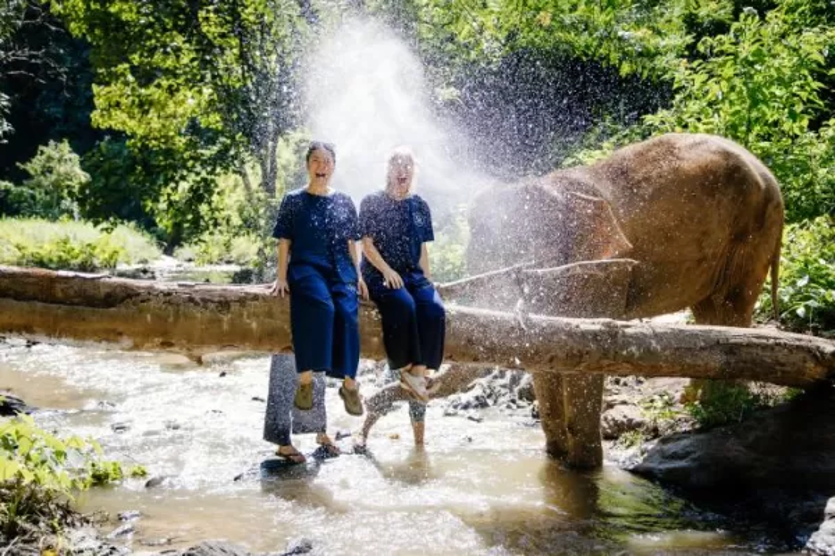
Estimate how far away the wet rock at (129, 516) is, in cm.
540.6
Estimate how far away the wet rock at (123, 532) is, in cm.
507.4
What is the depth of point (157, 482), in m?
6.199
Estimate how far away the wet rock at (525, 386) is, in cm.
942.2
